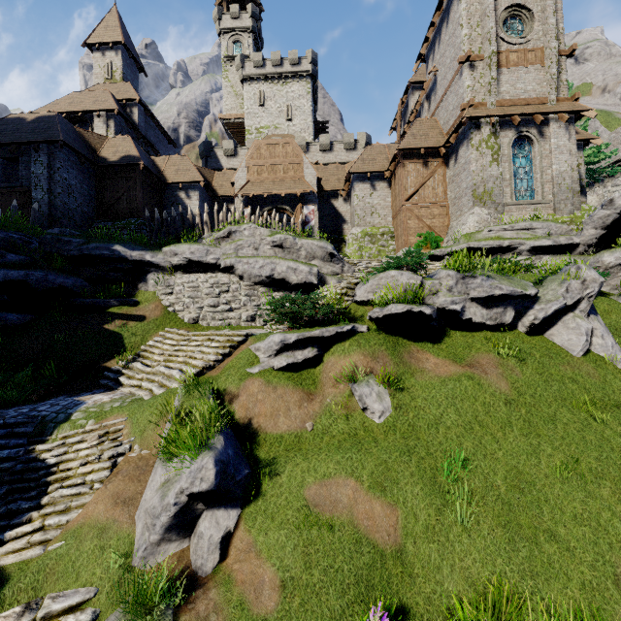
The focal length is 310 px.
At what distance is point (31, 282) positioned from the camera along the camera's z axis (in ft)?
41.0

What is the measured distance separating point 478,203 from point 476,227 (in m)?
1.67

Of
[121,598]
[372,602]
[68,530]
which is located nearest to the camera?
[121,598]

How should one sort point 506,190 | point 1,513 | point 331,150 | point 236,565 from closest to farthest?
point 236,565 < point 1,513 < point 506,190 < point 331,150

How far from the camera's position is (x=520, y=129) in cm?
1780

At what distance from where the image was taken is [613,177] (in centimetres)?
2647

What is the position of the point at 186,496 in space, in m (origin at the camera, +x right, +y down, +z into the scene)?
(-2.22, 3.33, 5.57)

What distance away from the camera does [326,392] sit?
8500mm

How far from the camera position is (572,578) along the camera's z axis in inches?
203

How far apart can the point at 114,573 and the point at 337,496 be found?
160 inches

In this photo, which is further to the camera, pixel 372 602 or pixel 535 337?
pixel 535 337

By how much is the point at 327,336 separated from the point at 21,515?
7.76m

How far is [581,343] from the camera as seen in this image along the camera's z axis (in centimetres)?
905

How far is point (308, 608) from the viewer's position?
16.3 ft

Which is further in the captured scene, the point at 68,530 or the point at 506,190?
the point at 506,190

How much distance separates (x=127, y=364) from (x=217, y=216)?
10025 mm

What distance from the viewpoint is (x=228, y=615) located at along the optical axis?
4.89 m

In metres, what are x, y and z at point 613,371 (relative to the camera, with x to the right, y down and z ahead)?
(8.56, 1.71, 8.77)

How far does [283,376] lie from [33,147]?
68.0ft

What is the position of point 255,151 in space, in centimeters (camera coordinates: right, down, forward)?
(-429, -1241, 2428)

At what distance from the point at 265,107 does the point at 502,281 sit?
46.9 meters

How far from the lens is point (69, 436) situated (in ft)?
26.4

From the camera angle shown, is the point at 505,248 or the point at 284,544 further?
the point at 505,248
